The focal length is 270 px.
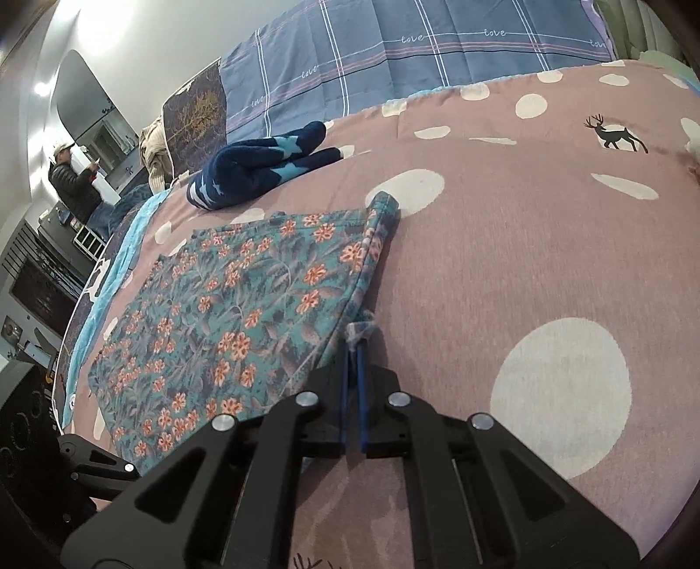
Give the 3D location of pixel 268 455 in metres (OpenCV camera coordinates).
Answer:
(-0.020, 0.045, 0.056)

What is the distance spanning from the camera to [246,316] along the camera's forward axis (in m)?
0.20

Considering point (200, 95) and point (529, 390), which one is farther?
point (200, 95)

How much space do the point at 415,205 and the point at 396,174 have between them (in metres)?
0.06

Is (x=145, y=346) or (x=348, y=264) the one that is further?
(x=145, y=346)

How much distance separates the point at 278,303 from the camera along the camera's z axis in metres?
0.19

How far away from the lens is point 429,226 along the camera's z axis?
0.575 ft

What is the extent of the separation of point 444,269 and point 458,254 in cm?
1.4

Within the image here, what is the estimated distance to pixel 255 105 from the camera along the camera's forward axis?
0.83 meters

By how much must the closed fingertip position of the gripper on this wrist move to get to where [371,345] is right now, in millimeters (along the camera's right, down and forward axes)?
(11, -1, 13)

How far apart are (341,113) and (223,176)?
54.6 cm

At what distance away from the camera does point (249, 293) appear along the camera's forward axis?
218 mm

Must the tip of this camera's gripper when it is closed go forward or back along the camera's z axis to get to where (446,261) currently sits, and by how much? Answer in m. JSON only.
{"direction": "forward", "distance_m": 0.023}

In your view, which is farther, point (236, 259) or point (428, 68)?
point (428, 68)

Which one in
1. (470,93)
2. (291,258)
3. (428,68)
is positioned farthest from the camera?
(428,68)

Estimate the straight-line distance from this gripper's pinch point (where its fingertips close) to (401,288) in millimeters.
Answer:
51

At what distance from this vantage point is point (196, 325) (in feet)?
0.76

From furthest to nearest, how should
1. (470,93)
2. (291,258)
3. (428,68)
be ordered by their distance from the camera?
(428,68) > (470,93) > (291,258)

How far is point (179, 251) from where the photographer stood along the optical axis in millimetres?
352

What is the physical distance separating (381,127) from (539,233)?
50.2 centimetres

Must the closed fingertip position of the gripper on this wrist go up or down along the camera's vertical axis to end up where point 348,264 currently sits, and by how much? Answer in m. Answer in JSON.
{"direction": "up", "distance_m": 0.046}

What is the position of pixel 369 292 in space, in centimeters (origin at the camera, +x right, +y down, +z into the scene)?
(1.2, 0.8, 16.5)

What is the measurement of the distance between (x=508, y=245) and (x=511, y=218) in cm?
2.4

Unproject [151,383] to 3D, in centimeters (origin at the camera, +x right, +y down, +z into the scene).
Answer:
(-21.0, 11.1, 21.4)

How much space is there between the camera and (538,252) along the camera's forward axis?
0.12 m

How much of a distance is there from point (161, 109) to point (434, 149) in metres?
1.73

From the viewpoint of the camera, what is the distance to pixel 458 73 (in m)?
0.53
